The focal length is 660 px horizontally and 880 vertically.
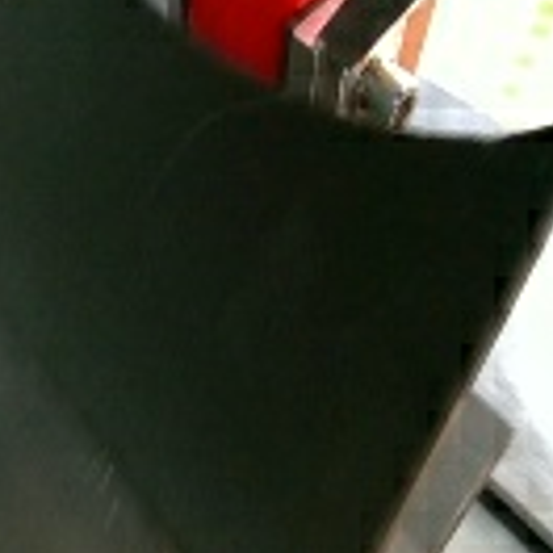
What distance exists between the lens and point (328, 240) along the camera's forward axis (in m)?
0.102

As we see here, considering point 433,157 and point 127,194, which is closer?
point 433,157

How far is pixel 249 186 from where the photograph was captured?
0.355 feet

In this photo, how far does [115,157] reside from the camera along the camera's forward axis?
12.1 centimetres

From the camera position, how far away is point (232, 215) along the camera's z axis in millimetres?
109

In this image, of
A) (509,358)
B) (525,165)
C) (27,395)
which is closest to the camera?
(525,165)

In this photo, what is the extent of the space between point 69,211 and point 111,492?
4.3cm

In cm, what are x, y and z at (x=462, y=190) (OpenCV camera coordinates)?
(2.6, -0.9, 9.4)

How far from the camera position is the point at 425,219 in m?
0.096

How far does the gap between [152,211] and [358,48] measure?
0.137 ft

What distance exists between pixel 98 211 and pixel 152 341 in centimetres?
2.3

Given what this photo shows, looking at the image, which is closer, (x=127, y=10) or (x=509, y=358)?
(x=127, y=10)

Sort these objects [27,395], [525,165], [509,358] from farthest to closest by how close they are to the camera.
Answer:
[509,358] → [27,395] → [525,165]

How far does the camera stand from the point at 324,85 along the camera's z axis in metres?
0.117

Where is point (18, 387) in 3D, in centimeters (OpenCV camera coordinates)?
(-4.7, 1.5, 11.5)

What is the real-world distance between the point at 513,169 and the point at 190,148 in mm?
52

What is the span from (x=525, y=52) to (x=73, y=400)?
1.627 ft

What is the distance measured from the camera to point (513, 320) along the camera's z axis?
354 mm

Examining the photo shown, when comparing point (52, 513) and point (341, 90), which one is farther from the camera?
point (341, 90)

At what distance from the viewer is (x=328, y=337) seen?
10.0 centimetres

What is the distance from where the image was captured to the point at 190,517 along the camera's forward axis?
0.107 metres

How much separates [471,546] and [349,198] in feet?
0.546

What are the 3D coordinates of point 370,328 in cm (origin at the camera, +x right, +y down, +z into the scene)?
(1.4, 0.6, 9.8)
